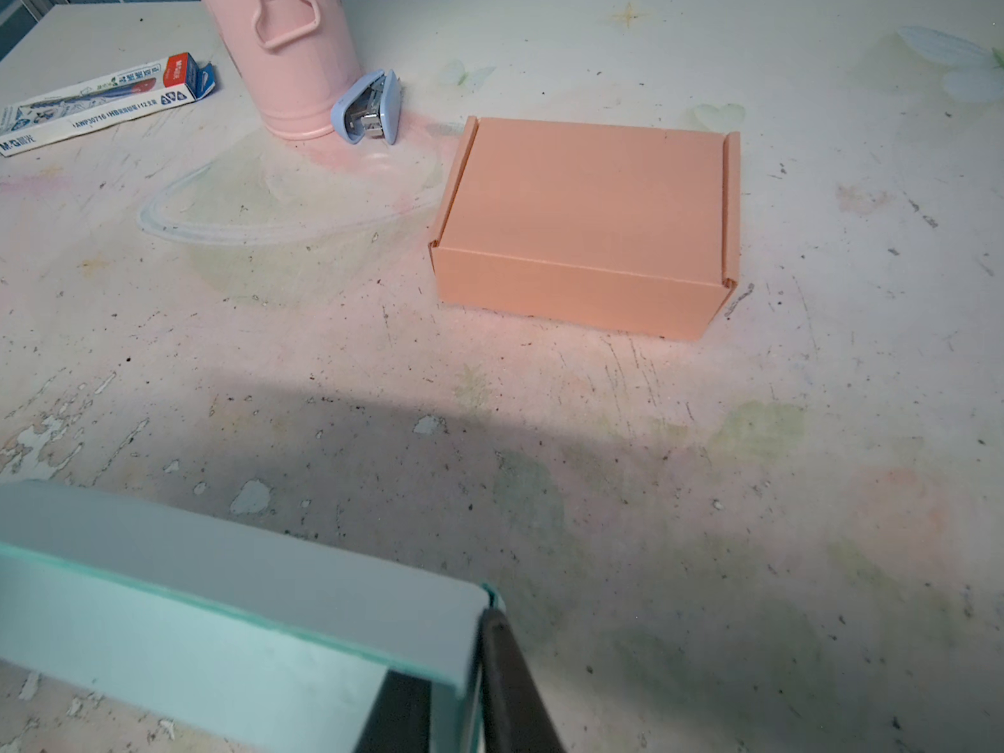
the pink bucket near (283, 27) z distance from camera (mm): 286
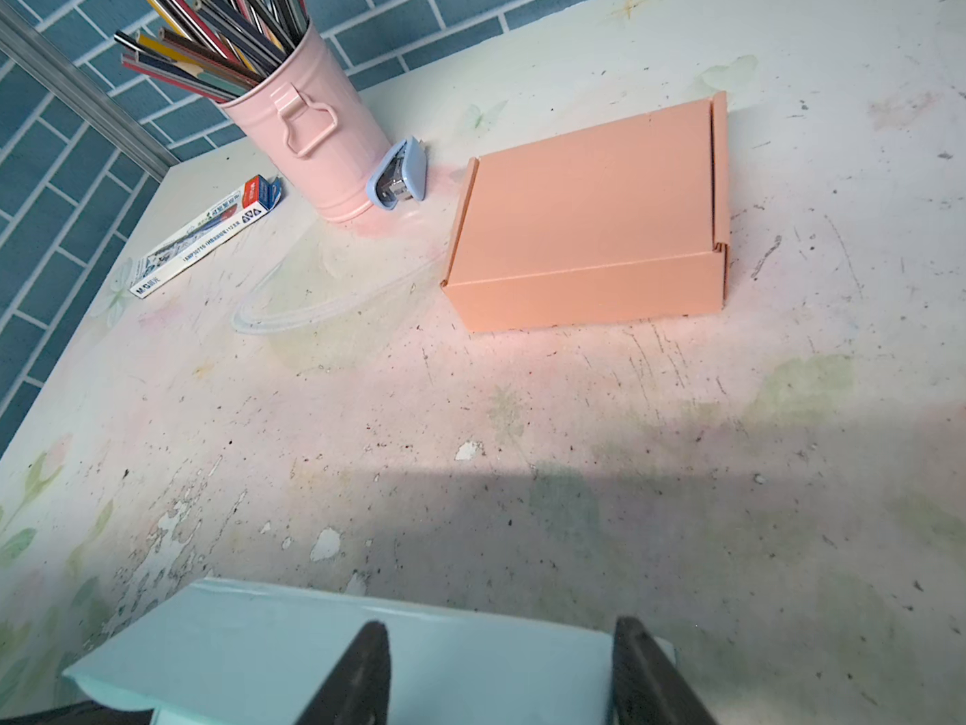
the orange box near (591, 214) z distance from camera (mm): 248
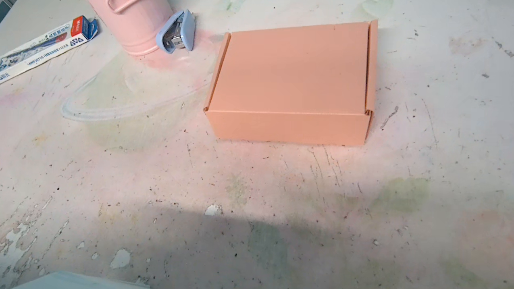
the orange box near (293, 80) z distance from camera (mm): 253
